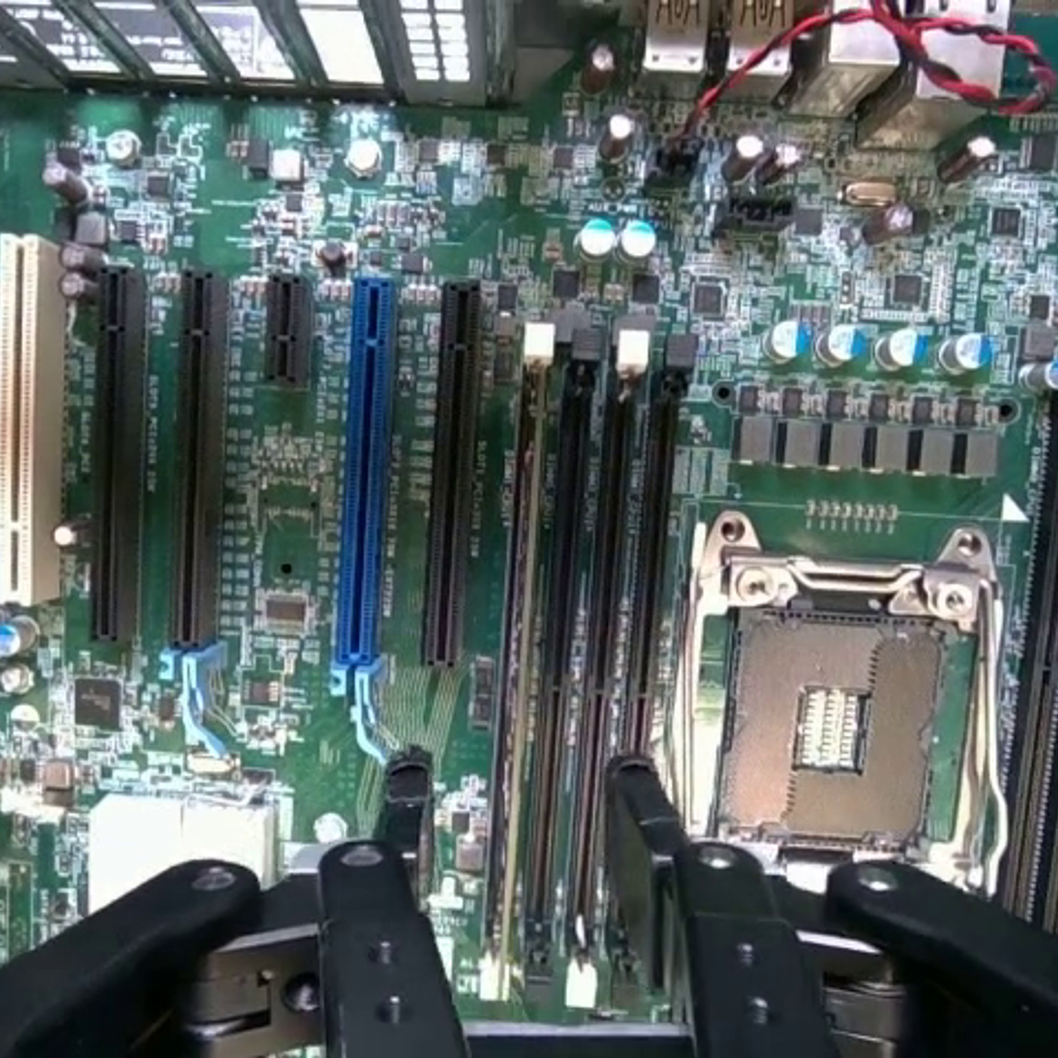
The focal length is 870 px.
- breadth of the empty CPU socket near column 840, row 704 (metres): 0.047
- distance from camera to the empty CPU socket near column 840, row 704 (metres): 0.209
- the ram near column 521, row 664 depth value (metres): 0.211
